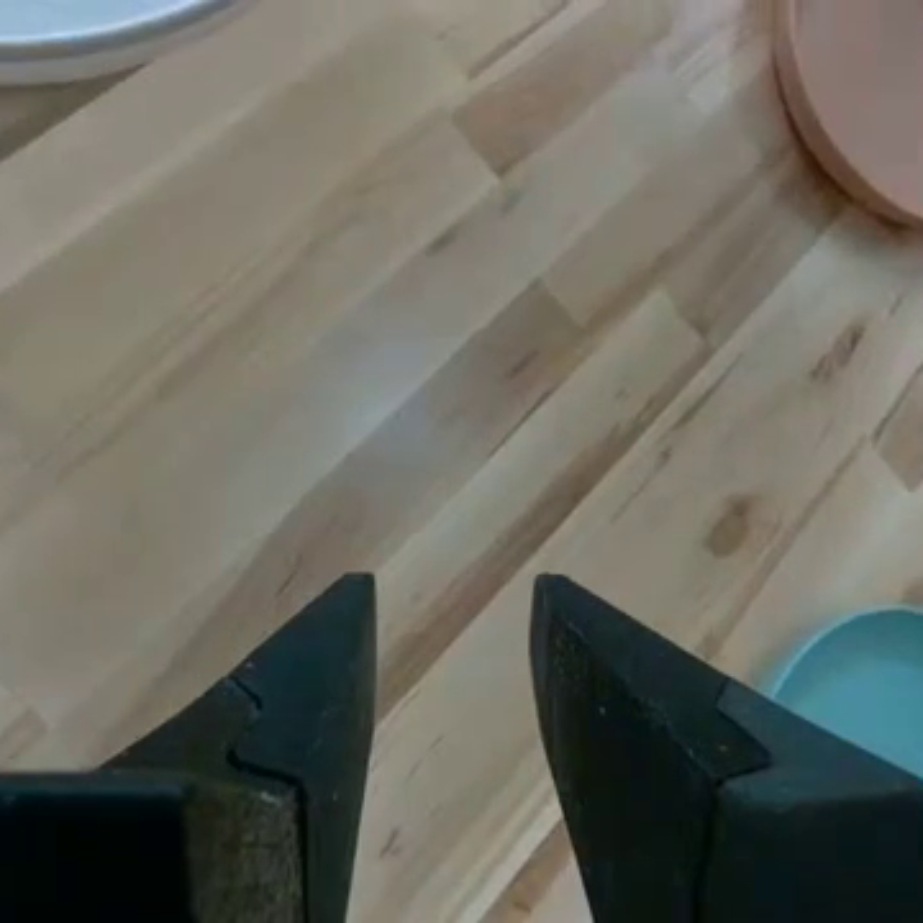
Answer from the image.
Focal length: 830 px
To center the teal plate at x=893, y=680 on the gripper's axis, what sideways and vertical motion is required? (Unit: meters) The sideways and vertical offset from the gripper's axis to the teal plate at x=893, y=680 is 0.244 meters right and 0.188 meters down.
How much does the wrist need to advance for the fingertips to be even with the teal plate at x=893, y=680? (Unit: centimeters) Moving straight along its axis, the tool tip reaches the level of the teal plate at x=893, y=680 after 26.1 centimeters.
